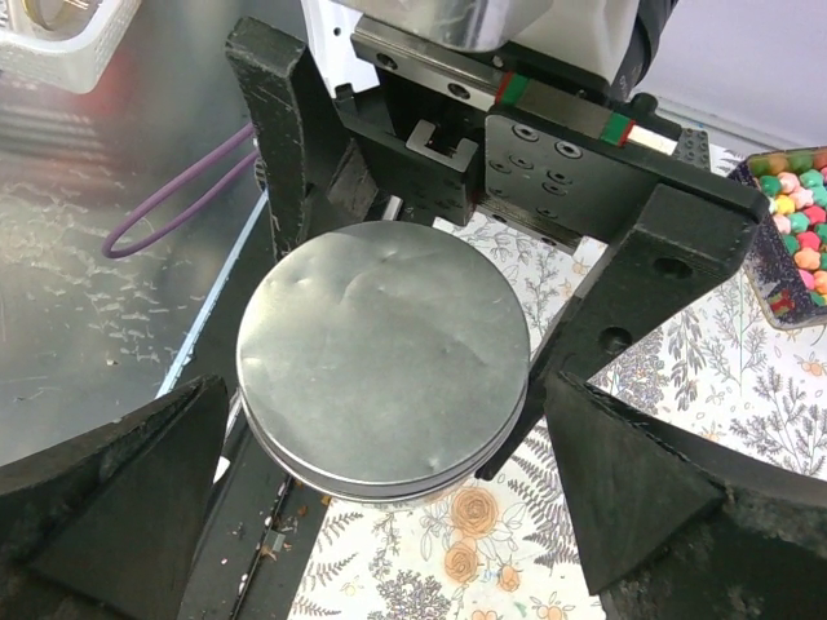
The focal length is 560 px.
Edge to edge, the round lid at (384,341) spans 3 in.
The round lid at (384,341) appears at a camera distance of 6 in.
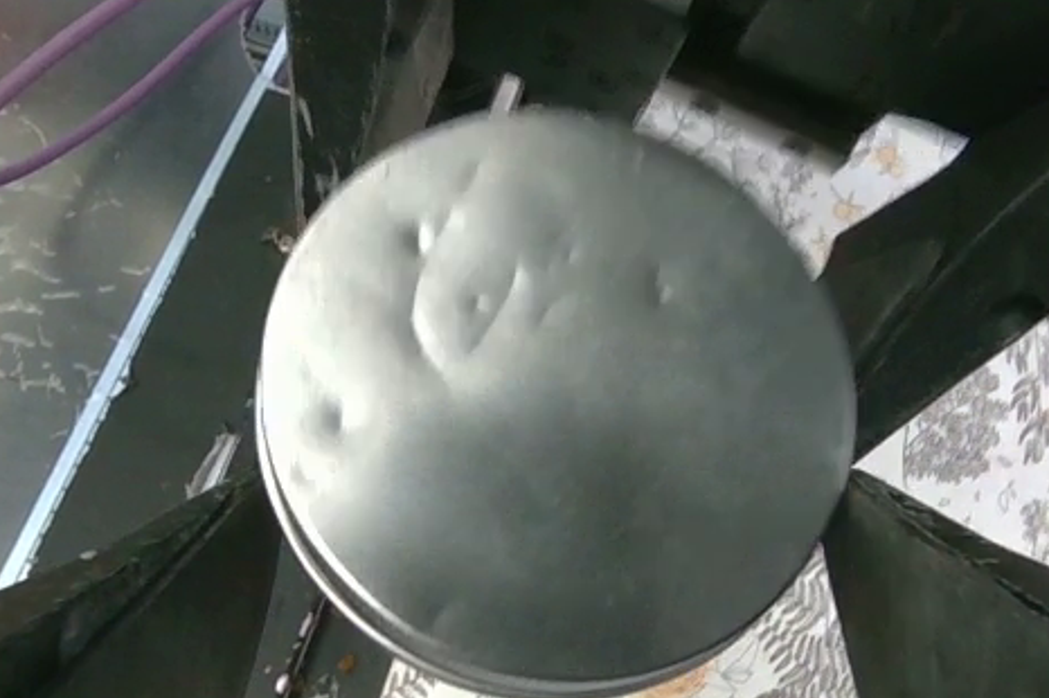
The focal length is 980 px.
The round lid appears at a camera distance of 5 in.
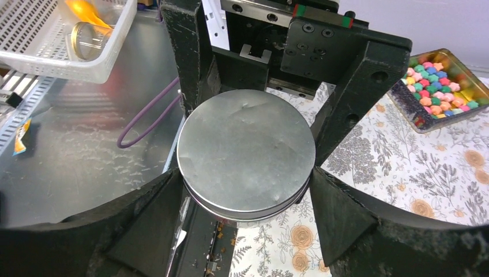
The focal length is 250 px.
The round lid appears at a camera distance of 6 in.
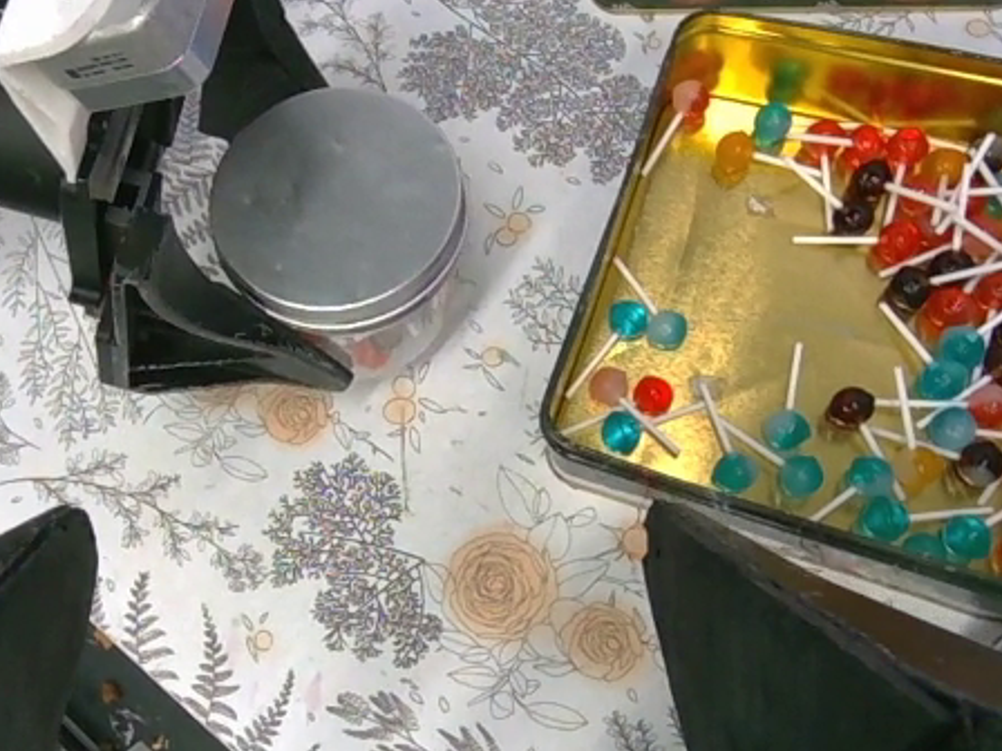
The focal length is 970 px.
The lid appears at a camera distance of 12 in.
